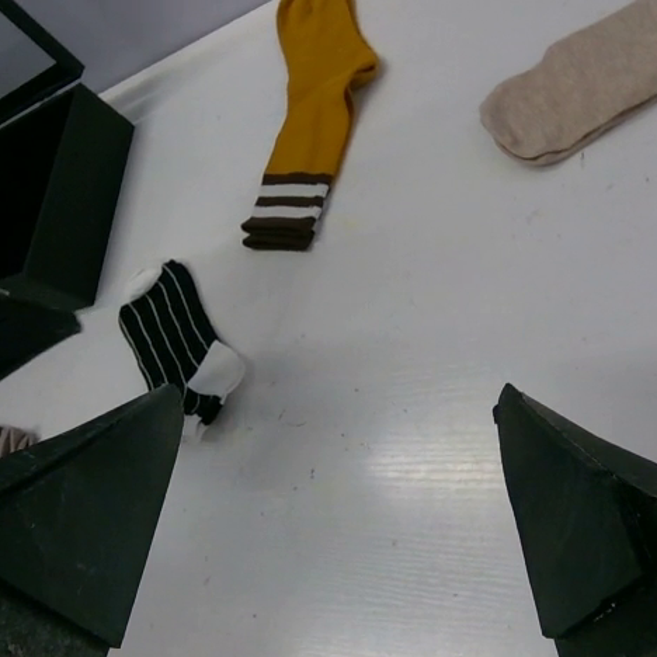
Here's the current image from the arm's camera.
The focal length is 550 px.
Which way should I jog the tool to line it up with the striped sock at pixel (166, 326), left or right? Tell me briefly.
Left, as far as I can tell.
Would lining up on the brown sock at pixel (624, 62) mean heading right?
Yes
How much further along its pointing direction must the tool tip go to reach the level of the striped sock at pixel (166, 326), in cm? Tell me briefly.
Roughly 23.4 centimetres ahead of the tips.
